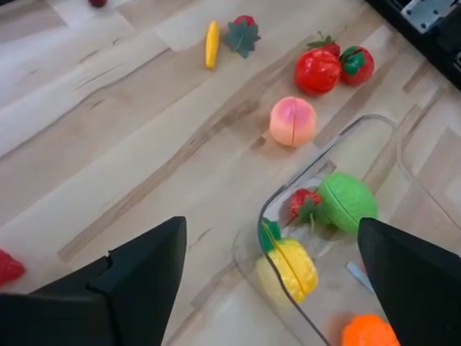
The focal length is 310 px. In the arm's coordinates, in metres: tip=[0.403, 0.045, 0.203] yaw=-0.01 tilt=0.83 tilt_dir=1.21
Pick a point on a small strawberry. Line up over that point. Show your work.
Small strawberry: at (301, 204)
Where the gripper would land: (182, 281)
Error right in the picture ≈ 0.108 m
Error up in the picture ≈ 0.075 m
Picture right, in the arm's axes = (cos(yaw), sin(yaw)) = (cos(-0.01), sin(-0.01)) = (1.000, -0.010)
Picture up, in the arm's axes = (-sin(yaw), cos(yaw)) = (0.010, 1.000)
Move = error right × picture right + error up × picture up = 0.108 × (1.000, -0.010) + 0.075 × (0.010, 1.000) = (0.109, 0.074) m
Target = tip + move = (0.403, 0.045) + (0.109, 0.074) = (0.512, 0.119) m
Distance to move = √(0.109² + 0.074²) = 0.132 m
Lined up before the move (within 0.02 m)? 0.132 ≥ 0.02, so no
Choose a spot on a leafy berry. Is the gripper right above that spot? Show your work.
Leafy berry: at (243, 31)
Where the gripper would land: (182, 281)
Error right in the picture ≈ 0.041 m
Error up in the picture ≈ 0.274 m
Picture right, in the arm's axes = (cos(yaw), sin(yaw)) = (cos(-0.01), sin(-0.01)) = (1.000, -0.010)
Picture up, in the arm's axes = (-sin(yaw), cos(yaw)) = (0.010, 1.000)
Move = error right × picture right + error up × picture up = 0.041 × (1.000, -0.010) + 0.274 × (0.010, 1.000) = (0.044, 0.274) m
Target = tip + move = (0.403, 0.045) + (0.044, 0.274) = (0.447, 0.319) m
Distance to move = √(0.044² + 0.274²) = 0.278 m
Lined up (within 0.02 m)? 0.278 ≥ 0.02, so no
